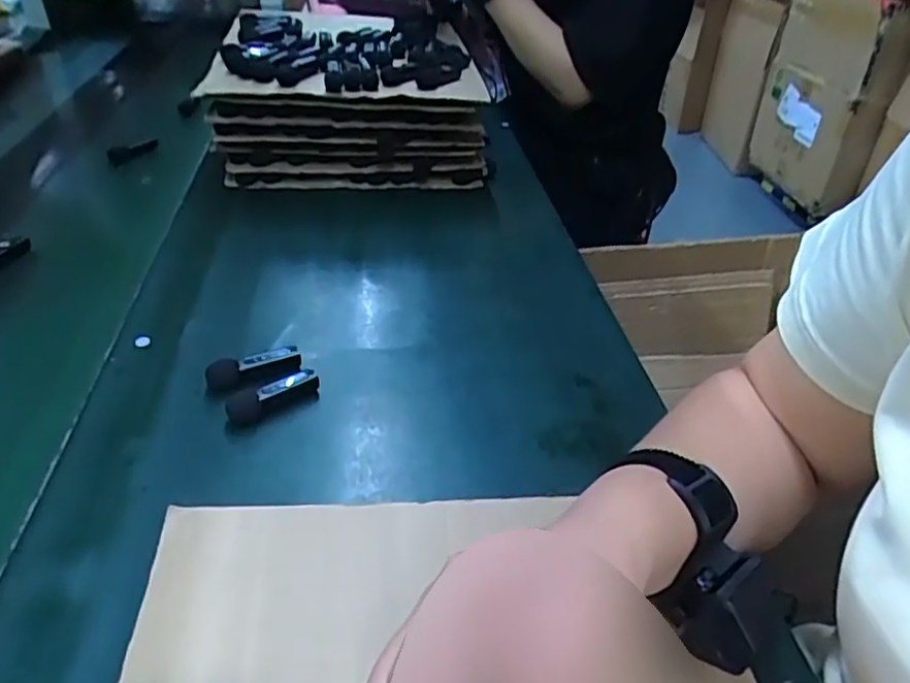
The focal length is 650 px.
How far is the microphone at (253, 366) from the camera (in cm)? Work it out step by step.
Edges: (206, 380), (299, 351)
Actual span across the view ~ 7.0 cm
Apparent span = sqrt((299 - 206)**2 + (380 - 351)**2) = 97 px
Depth = focal length * actual span / apparent span = 650 * 7.0 / 97 = 46.9 cm
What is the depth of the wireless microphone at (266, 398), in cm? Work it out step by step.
Edges: (226, 415), (319, 382)
Actual span across the view ~ 6.8 cm
Apparent span = sqrt((319 - 226)**2 + (415 - 382)**2) = 99 px
Depth = focal length * actual span / apparent span = 650 * 6.8 / 99 = 44.6 cm
